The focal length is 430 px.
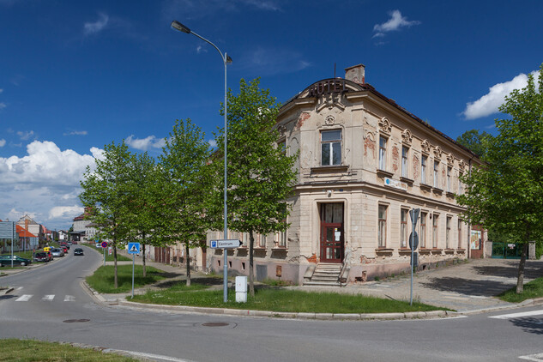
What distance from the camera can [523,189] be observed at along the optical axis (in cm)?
1574

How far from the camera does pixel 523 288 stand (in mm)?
17422

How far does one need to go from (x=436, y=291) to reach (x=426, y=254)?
9.42m

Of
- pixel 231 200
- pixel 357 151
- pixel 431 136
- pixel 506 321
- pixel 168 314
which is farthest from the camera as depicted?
pixel 431 136

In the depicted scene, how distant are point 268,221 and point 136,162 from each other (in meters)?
19.2

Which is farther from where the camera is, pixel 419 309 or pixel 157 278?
pixel 157 278

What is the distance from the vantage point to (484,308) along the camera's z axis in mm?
14297

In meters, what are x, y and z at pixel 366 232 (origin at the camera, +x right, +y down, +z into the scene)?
(4.78, 2.61, 21.36)

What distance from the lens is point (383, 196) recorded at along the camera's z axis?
22.8 m

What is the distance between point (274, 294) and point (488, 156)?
10.6m

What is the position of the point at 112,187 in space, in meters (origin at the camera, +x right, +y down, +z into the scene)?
(-8.78, 0.36, 23.52)

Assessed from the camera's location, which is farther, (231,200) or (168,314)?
(231,200)

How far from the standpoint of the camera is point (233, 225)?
650 inches

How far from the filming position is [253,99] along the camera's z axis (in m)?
17.2

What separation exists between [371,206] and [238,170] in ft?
27.1

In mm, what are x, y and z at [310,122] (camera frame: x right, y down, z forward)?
(2034, -3096, 22406)

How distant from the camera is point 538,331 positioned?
10.3 m

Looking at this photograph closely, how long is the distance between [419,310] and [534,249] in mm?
28139

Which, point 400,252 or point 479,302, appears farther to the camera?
point 400,252

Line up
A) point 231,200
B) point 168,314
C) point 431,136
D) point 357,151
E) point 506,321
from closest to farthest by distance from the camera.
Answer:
point 506,321 < point 168,314 < point 231,200 < point 357,151 < point 431,136

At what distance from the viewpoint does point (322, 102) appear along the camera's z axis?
72.7 ft

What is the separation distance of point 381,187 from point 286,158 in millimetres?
7544

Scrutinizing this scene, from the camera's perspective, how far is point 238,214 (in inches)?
647
